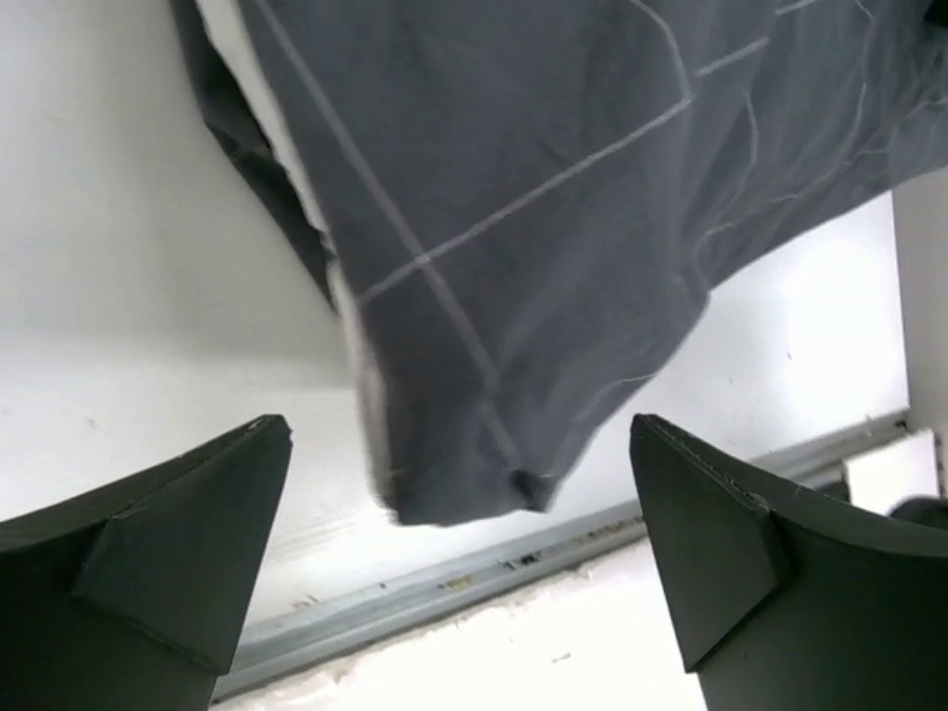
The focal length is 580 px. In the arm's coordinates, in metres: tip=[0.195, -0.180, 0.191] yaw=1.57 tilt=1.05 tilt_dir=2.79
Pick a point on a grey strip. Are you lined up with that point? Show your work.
Grey strip: pixel (445, 593)
Going straight down, the gripper lands at: (293, 414)
Offset right in the image: about 0.093 m
Offset up in the image: about -0.111 m
Image right, in the arm's axes = (cos(yaw), sin(yaw)) = (cos(1.57), sin(1.57)) = (0.001, 1.000)
Image up, in the arm's axes = (-sin(yaw), cos(yaw)) = (-1.000, 0.001)
Move = offset right * image right + offset up * image up = 0.093 * (0.001, 1.000) + (-0.111) * (-1.000, 0.001) = (0.111, 0.093) m
New position = tip + move = (0.195, -0.180) + (0.111, 0.093) = (0.306, -0.087) m
Distance to move = sqrt(0.111^2 + 0.093^2) = 0.145 m
Lined up (within 0.02 m)? 0.145 >= 0.02, so no
